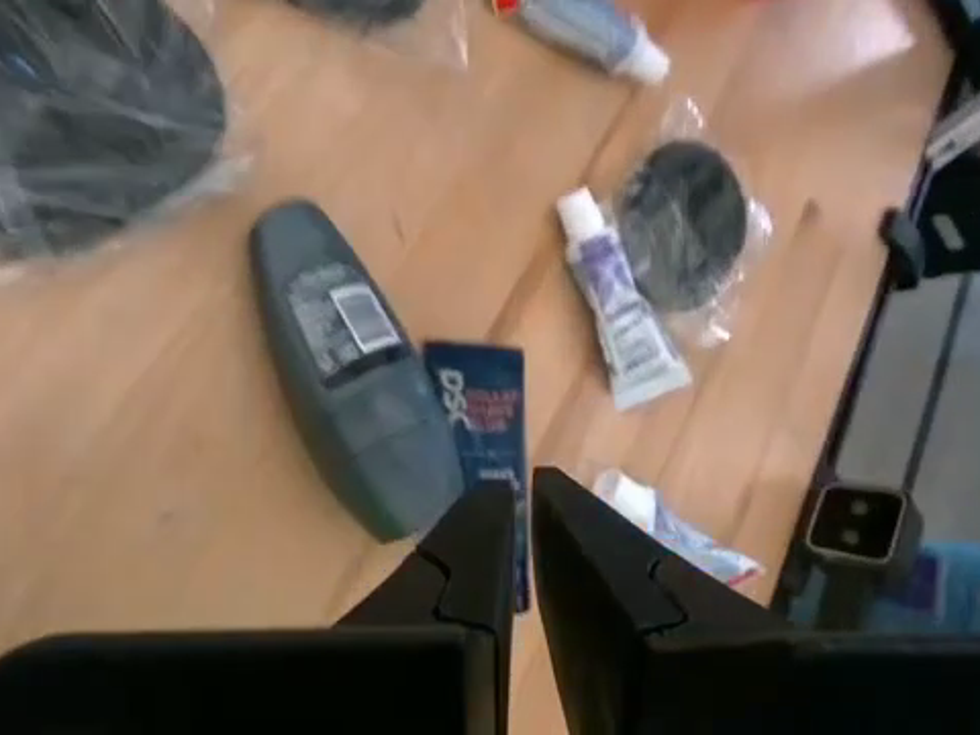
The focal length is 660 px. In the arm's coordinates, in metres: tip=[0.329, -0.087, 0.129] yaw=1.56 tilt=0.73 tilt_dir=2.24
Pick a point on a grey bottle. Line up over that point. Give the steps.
Grey bottle: at (350, 368)
Spot straight below the gripper: (255, 460)
Error right in the picture ≈ 0.017 m
Error up in the picture ≈ 0.029 m
Picture right, in the arm's axes = (cos(yaw), sin(yaw)) = (cos(1.56), sin(1.56)) = (0.011, 1.000)
Picture up, in the arm's axes = (-sin(yaw), cos(yaw)) = (-1.000, 0.011)
Move = error right · picture right + error up · picture up = 0.017 · (0.011, 1.000) + 0.029 · (-1.000, 0.011) = (-0.029, 0.017) m
New position = tip + move = (0.329, -0.087) + (-0.029, 0.017) = (0.300, -0.070) m
Length of the move = √((-0.029)² + 0.017²) = 0.034 m
Lined up before moving (within 0.02 m)? 0.034 ≥ 0.02, so no
